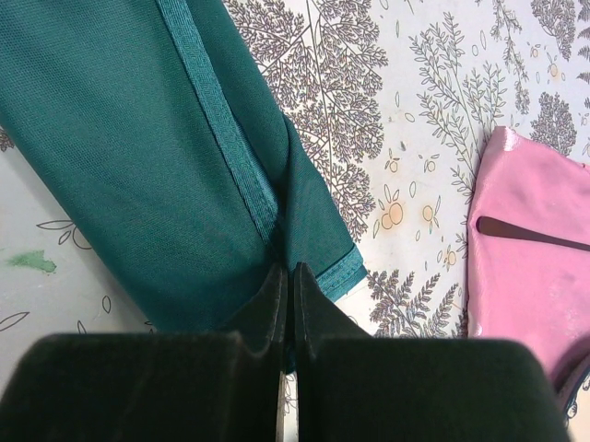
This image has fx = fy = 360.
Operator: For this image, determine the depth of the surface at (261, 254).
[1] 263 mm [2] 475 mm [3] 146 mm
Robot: [3]
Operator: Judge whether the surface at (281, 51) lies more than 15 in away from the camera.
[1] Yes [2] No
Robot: [2]
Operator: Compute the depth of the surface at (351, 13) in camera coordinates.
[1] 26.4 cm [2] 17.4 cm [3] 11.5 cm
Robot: [2]
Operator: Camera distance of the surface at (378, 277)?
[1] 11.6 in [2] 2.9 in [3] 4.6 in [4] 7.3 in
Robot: [4]
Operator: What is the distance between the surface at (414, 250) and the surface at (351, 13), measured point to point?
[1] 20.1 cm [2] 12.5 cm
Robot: [2]
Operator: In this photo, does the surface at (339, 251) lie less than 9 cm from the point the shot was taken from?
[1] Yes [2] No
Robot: [2]
